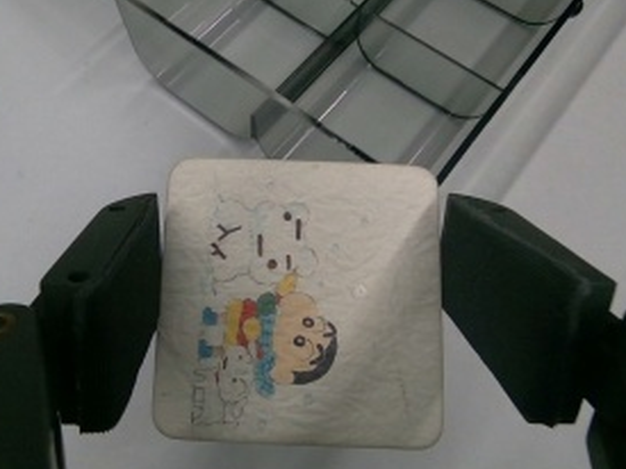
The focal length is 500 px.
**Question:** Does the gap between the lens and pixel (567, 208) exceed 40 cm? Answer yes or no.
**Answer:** No.

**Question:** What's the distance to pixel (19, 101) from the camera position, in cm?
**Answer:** About 18.5 cm.

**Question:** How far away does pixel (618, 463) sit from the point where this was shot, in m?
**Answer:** About 0.066 m.

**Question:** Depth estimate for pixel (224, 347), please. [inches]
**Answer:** About 3.4 in.

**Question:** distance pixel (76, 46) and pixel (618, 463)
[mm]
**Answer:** About 216 mm.

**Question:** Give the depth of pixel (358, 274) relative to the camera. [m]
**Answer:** About 0.091 m.

